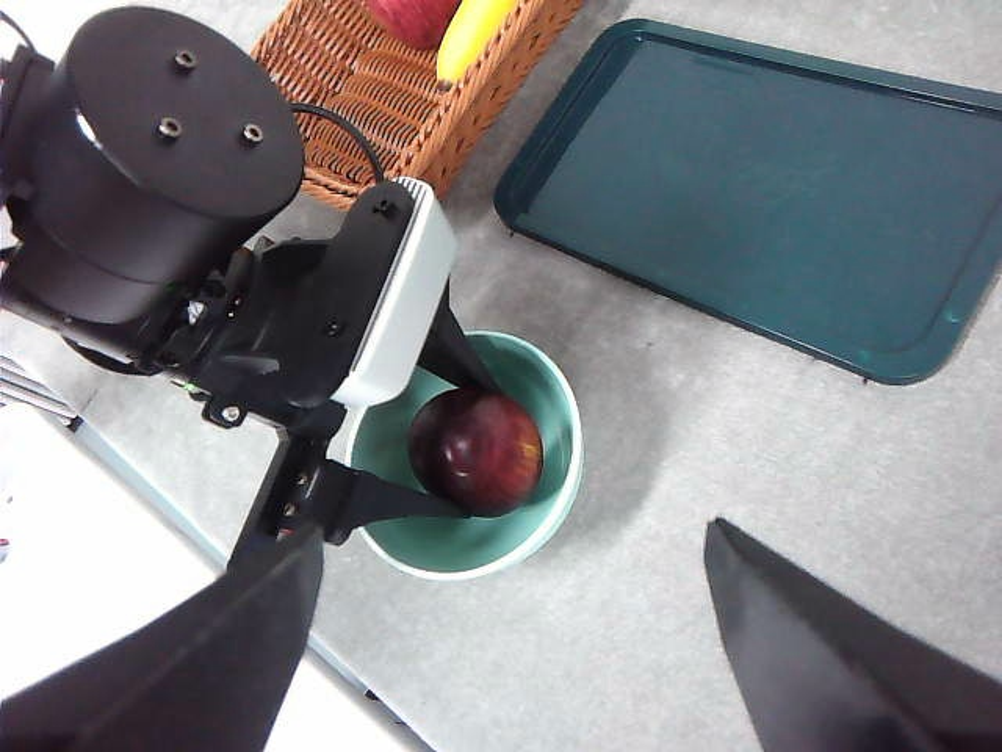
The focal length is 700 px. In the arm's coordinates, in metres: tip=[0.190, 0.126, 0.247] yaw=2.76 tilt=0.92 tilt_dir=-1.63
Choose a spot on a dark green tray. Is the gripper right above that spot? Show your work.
Dark green tray: pixel (783, 188)
Going straight down, the gripper lands at: (707, 666)
Error right in the image ~ 0.070 m
Error up in the image ~ 0.234 m
Image right, in the arm's axes = (cos(yaw), sin(yaw)) = (cos(2.76), sin(2.76)) = (-0.928, 0.372)
Image up, in the arm's axes = (-sin(yaw), cos(yaw)) = (-0.372, -0.928)
Move = error right * image right + error up * image up = 0.070 * (-0.928, 0.372) + 0.234 * (-0.372, -0.928) = (-0.152, -0.191) m
Goal = tip + move = (0.190, 0.126) + (-0.152, -0.191) = (0.038, -0.065) m
Length of the move = sqrt((-0.152)**2 + (-0.191)**2) = 0.244 m
Lined up (within 0.02 m)? 0.244 >= 0.02, so no
